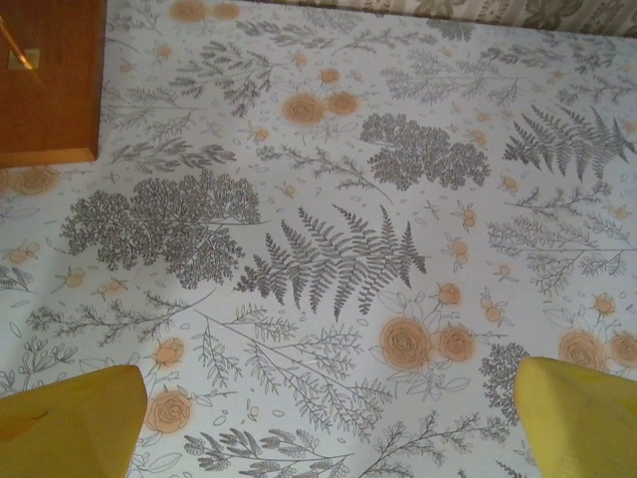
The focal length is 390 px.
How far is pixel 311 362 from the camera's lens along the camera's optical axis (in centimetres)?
28.4

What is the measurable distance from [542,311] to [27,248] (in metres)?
0.415

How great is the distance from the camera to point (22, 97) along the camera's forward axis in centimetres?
33.0

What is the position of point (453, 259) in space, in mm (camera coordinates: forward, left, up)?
(332, -113, -17)

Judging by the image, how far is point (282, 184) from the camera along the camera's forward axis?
343 millimetres

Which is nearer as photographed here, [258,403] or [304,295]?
[258,403]

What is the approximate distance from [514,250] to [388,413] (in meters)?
0.181

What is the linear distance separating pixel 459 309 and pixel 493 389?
6.4 centimetres

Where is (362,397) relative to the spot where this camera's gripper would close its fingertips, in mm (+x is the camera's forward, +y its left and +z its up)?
(184, -28, -79)

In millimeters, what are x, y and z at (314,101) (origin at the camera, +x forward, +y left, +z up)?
(387, 8, 139)

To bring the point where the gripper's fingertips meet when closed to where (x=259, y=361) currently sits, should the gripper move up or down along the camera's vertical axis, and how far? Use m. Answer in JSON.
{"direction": "down", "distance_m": 0.054}

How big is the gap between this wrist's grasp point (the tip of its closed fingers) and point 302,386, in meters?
0.196

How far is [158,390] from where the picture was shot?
0.868 feet

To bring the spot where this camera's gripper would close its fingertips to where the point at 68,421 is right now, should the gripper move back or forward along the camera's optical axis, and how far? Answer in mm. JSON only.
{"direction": "back", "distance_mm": 25}

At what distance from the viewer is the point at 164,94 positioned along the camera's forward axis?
1.214ft

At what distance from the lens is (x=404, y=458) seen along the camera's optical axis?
0.867 feet

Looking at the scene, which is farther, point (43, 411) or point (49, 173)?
point (49, 173)

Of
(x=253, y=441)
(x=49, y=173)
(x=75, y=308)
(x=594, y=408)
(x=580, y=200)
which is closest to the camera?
(x=594, y=408)

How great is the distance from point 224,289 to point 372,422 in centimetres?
14.6

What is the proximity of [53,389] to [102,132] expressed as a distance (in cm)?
32.7

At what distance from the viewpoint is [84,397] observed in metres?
0.074

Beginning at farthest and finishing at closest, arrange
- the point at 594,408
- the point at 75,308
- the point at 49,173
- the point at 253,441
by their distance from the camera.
the point at 49,173
the point at 75,308
the point at 253,441
the point at 594,408

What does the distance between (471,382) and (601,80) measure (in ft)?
1.309

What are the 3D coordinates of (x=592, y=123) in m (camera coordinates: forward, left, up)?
(0.419, -0.296, 0.126)

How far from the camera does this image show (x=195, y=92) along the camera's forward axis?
37.5 centimetres

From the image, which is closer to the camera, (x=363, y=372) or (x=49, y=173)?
(x=363, y=372)

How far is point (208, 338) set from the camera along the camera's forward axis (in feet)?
0.929
